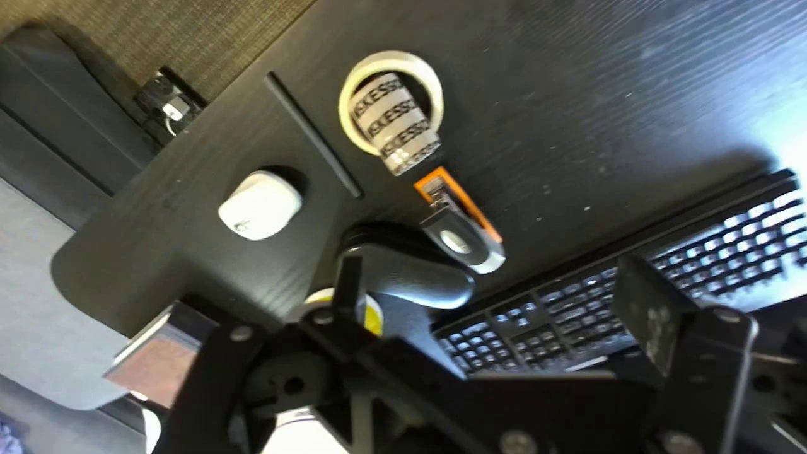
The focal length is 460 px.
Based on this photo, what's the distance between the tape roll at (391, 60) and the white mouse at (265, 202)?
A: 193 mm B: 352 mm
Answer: A: 193 mm
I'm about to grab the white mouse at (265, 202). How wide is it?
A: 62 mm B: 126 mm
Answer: A: 62 mm
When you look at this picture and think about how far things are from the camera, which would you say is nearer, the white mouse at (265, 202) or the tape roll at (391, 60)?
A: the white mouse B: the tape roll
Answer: B: the tape roll
